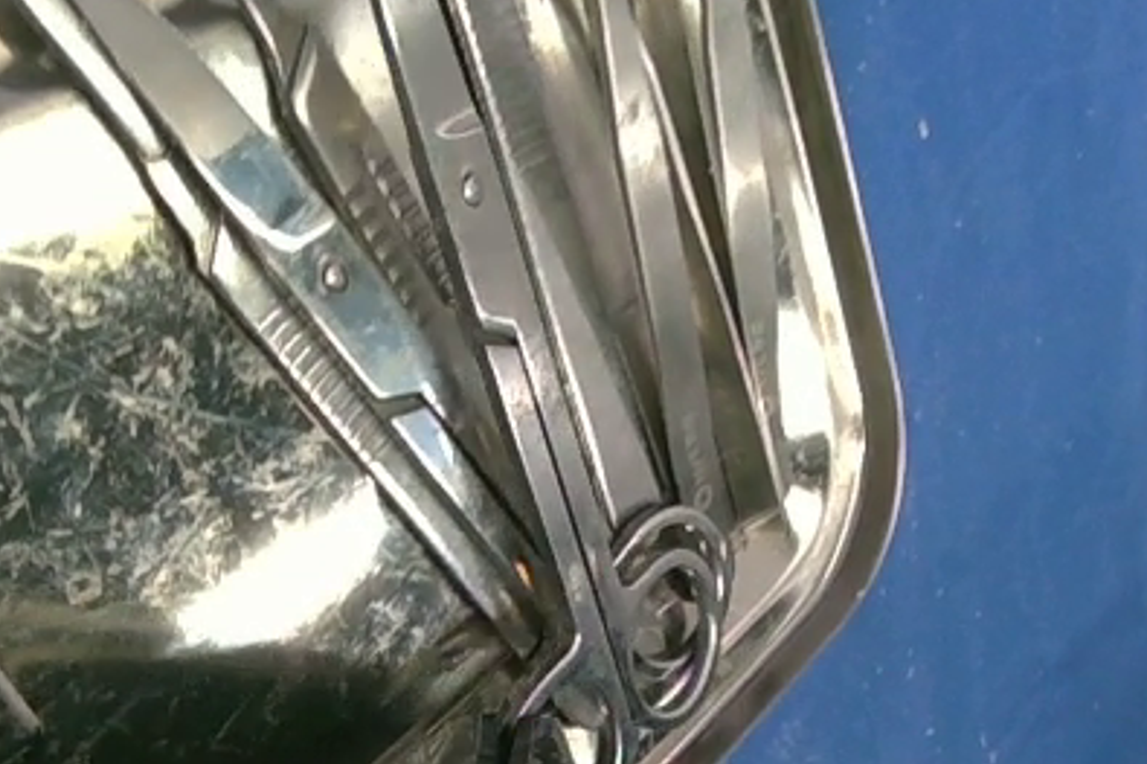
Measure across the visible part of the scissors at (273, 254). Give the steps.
Physical size ≈ 1.6 cm
Edges: (219, 297), (330, 209)
Size in the image = √((330 - 219)² + (297 - 209)²) = 142 px
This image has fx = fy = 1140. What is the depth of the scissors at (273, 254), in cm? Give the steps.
Distance = focal length × physical size / size in the image = 1140 × 1.6 / 142 = 12.8 cm
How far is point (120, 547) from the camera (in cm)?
12.4
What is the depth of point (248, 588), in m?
0.14
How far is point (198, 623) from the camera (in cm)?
13.1
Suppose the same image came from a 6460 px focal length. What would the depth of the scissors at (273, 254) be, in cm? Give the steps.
Distance = focal length × physical size / size in the image = 6460 × 1.6 / 142 = 72.8 cm
